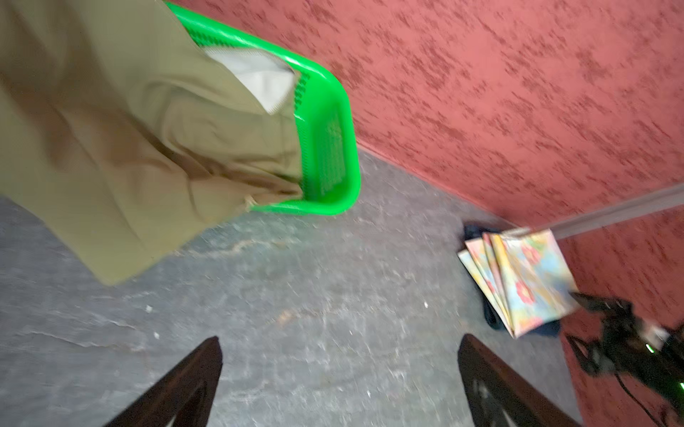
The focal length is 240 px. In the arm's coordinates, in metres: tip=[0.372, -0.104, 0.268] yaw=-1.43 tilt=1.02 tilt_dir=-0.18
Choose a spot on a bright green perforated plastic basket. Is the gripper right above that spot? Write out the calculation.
Bright green perforated plastic basket: pixel (331, 183)
Where the gripper would land: (241, 346)
Gap right in the picture ≈ 0.096 m
Gap up in the picture ≈ 0.224 m
Picture right, in the arm's axes = (cos(yaw), sin(yaw)) = (cos(-1.43), sin(-1.43)) = (0.140, -0.990)
Picture up, in the arm's axes = (-sin(yaw), cos(yaw)) = (0.990, 0.140)
Move = gap right × picture right + gap up × picture up = 0.096 × (0.140, -0.990) + 0.224 × (0.990, 0.140) = (0.235, -0.064) m
New position = tip + move = (0.372, -0.104) + (0.235, -0.064) = (0.607, -0.168) m
Length of the move = √(0.235² + (-0.064)²) = 0.244 m
Lined up (within 0.02 m)? 0.244 ≥ 0.02, so no
